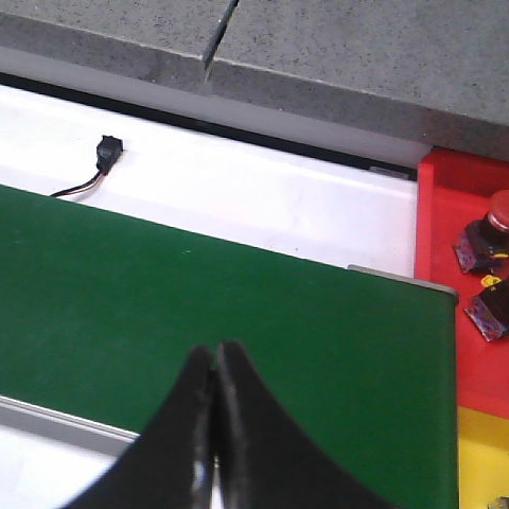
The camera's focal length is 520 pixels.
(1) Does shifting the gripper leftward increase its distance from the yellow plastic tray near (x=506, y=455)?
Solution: yes
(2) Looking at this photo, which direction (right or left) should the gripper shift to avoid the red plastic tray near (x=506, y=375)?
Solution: left
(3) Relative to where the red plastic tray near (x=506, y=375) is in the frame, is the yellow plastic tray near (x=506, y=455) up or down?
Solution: down
